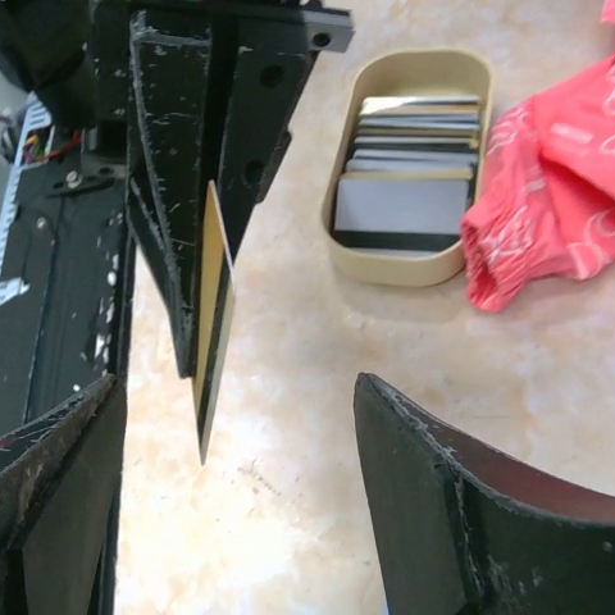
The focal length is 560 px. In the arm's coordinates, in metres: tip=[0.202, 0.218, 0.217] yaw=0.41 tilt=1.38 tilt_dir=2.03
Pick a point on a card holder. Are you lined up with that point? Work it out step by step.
Card holder: pixel (395, 250)
Where the gripper would land if lowered straight down: (329, 512)
Gap right in the image ≈ 0.058 m
Gap up in the image ≈ 0.163 m
Image right, in the arm's axes = (cos(yaw), sin(yaw)) = (cos(0.41), sin(0.41)) = (0.917, 0.399)
Image up, in the arm's axes = (-sin(yaw), cos(yaw)) = (-0.399, 0.917)
Move = gap right × image right + gap up × image up = 0.058 × (0.917, 0.399) + 0.163 × (-0.399, 0.917) = (-0.012, 0.173) m
Goal = tip + move = (0.202, 0.218) + (-0.012, 0.173) = (0.190, 0.391) m
Length of the move = √((-0.012)² + 0.173²) = 0.173 m
Lined up (within 0.02 m)? 0.173 ≥ 0.02, so no
